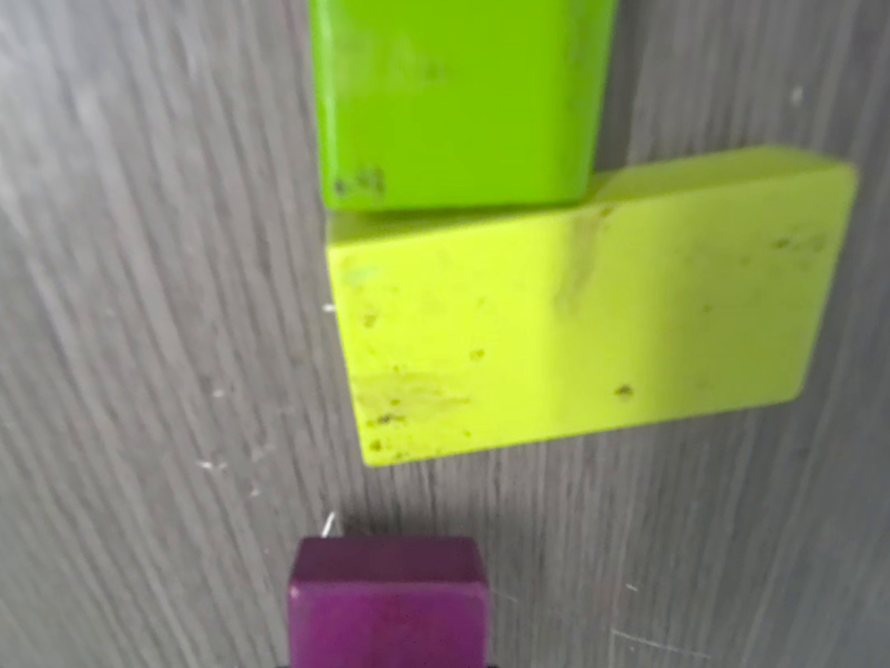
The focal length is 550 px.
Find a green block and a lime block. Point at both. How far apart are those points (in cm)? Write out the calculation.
Green block: pixel (464, 47), depth ≈ 5.3 cm
Lime block: pixel (588, 304), depth ≈ 6.3 cm
Difference across the image ≈ 2.7 cm
Depth difference = 6.3 - 5.3 = 1.0 cm
Total distance = √(difference across the image² + depth difference²) = √(2.7² + 1.0²) = 2.9 cm
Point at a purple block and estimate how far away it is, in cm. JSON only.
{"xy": [389, 617], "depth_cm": 7.4}
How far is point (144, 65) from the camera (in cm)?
6.2
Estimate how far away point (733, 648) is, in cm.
11.7
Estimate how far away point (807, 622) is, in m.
0.114
